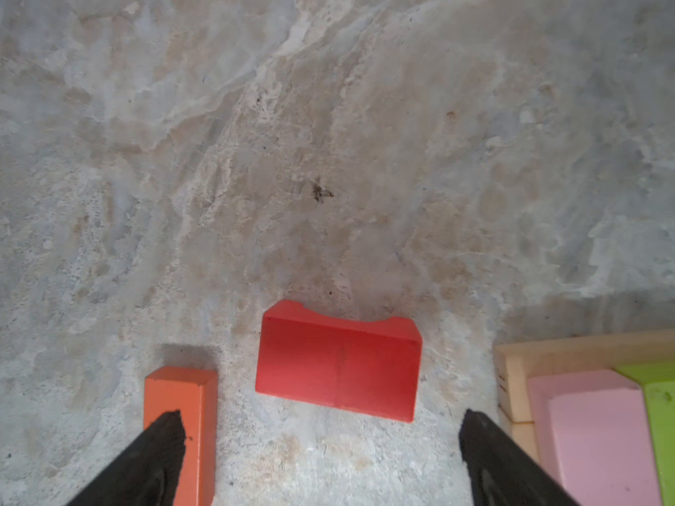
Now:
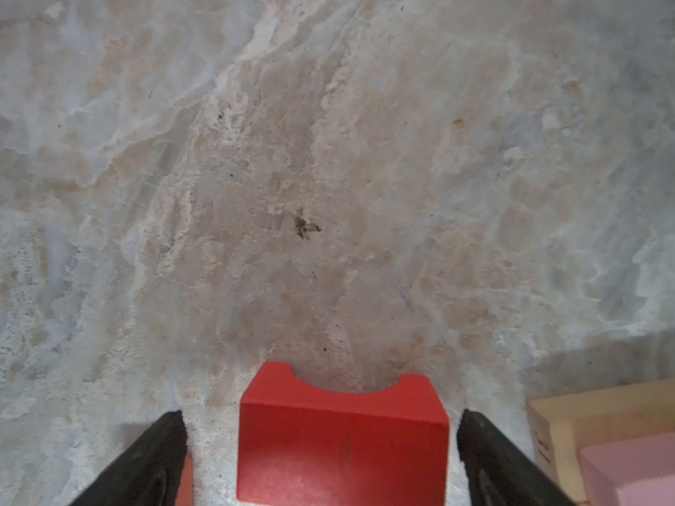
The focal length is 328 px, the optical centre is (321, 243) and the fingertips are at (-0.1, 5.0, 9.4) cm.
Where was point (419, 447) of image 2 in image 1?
[400, 359]
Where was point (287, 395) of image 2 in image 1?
[297, 315]
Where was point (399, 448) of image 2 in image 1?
[384, 360]
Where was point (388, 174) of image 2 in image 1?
[391, 153]
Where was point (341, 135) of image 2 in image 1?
[354, 120]
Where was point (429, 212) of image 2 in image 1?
[422, 186]
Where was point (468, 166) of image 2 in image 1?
[457, 150]
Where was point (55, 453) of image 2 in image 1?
[109, 363]
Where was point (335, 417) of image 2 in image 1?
[334, 334]
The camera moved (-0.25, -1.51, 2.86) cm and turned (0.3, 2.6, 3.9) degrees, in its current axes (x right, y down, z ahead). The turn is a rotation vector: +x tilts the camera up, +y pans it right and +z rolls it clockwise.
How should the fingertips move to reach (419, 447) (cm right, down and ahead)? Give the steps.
In image 1: (400, 359)
Lens distortion: small
Without the rotation = (400, 359) rotated by (-0.3, -2.6, -3.9) degrees = (392, 355)
Shift in y = 355 - 447 = -92 px
Pixels from centre = 355 - 243 = 112 px
Depth = (focal length × move down - pixels from centre × move ahead) / shift = (328 × (-1.51) - 112 × 2.86) / (-92) = (-495.28 - 320.32) / (-92) = -815.6 / (-92) = 8.9 cm
Right of the camera ≈ 2.7 cm
Down from the camera ≈ 5.1 cm
From the fingertips = (right, down, depth) - fingertips = (2.7, 5.1, 8.9) - (-0.1, 5.0, 9.4) = (2.8, 0.1, -0.5) cm
Would the fingertips close on that exact spot? maybe
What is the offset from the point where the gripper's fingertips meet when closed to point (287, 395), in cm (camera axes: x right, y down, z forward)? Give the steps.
In image 1: (297, 315)
Lens distortion: small
Without the rotation = (297, 315) rotated by (-0.3, -2.6, -3.9) degrees = (287, 319)
Shift in y = 319 - 395 = -76 px
Pixels from centre = 319 - 243 = 76 px
Depth = (focal length × move down - pixels from centre × move ahead) / shift = (328 × (-1.51) - 76 × 2.86) / (-76) = (-495.28 - 217.36) / (-76) = -712.64 / (-76) = 9.4 cm
Right of the camera ≈ -1.0 cm
Down from the camera ≈ 4.0 cm
From the fingertips = (right, down, depth) - fingertips = (-1.0, 4.0, 9.4) - (-0.1, 5.0, 9.4) = (-0.9, -1.0, 0.0) cm
Would the fingertips close on that exact spot? yes
